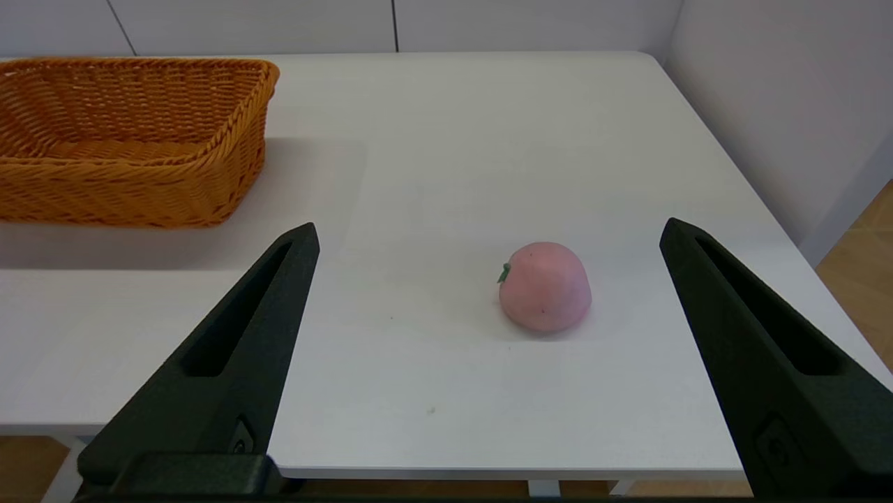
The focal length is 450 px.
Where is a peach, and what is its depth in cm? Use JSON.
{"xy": [545, 286], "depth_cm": 27.0}
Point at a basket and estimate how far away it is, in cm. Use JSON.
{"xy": [132, 139], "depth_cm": 48.2}
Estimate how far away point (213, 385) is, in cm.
7.3
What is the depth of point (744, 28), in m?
0.472
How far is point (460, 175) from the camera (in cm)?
42.7
